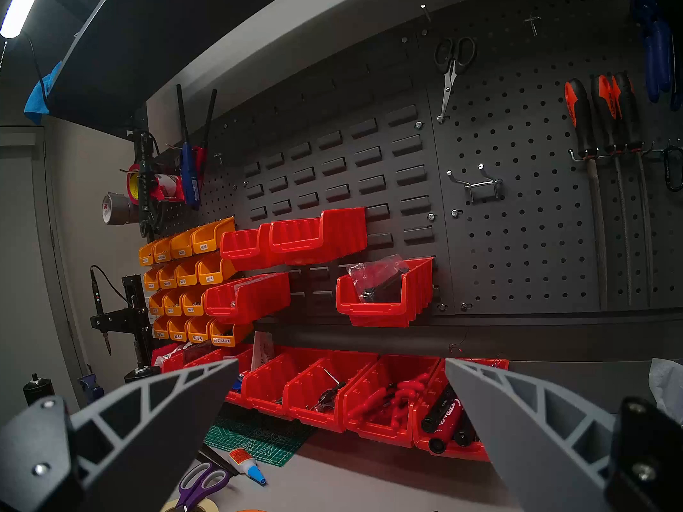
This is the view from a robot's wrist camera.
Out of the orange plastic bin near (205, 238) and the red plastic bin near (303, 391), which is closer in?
red plastic bin
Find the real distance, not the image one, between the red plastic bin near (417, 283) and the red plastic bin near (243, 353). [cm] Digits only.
43.6
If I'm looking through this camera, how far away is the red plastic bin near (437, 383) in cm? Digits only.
43.9
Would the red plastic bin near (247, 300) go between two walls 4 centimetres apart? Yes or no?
No
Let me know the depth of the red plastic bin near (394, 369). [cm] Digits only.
54.2
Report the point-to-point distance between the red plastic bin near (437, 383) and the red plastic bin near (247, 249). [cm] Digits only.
36.5
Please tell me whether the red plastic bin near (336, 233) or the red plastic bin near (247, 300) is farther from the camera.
red plastic bin near (247, 300)
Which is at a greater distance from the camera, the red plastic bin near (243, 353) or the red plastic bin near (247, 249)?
red plastic bin near (243, 353)
